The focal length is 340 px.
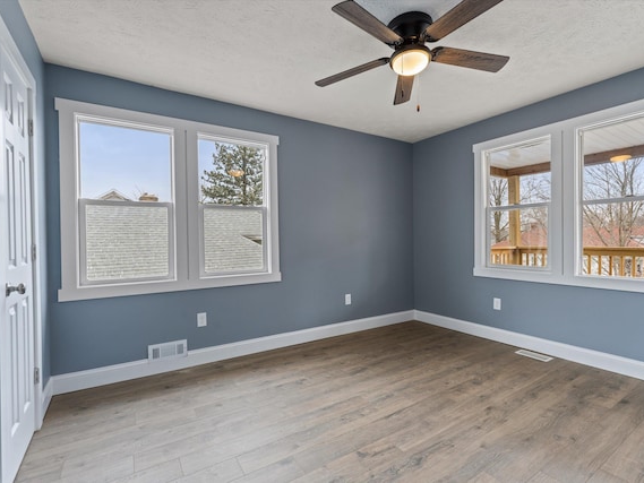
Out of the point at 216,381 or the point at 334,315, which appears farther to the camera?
the point at 334,315

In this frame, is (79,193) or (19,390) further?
(79,193)

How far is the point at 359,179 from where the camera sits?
14.4 feet

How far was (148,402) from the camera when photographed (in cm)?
256

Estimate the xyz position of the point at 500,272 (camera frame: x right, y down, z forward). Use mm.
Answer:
(2051, 349, 3796)

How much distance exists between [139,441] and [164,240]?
1678mm

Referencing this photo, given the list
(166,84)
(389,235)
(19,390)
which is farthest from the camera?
(389,235)

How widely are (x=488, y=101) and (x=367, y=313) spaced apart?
2838mm

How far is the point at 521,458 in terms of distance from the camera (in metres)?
1.82

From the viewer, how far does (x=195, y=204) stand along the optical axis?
3268 mm

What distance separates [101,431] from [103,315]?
1.00m

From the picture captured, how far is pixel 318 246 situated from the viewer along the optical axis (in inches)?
161

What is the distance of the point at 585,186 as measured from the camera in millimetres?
3156

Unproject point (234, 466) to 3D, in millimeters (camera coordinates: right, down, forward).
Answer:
(-468, 1215, 1832)

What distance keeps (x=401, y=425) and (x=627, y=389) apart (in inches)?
75.9

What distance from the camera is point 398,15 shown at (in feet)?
6.75

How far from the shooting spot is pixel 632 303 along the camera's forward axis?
2809 mm

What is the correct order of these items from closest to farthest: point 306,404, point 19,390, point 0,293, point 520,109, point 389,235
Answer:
point 0,293 < point 19,390 < point 306,404 < point 520,109 < point 389,235

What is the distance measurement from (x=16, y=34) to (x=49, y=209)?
1.24 m

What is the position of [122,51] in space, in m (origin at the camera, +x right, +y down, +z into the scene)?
(-1.45, -1.39, 2.51)

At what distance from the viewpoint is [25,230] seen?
6.86 ft

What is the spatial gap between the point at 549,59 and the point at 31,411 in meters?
4.33

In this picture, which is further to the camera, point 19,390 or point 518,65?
point 518,65
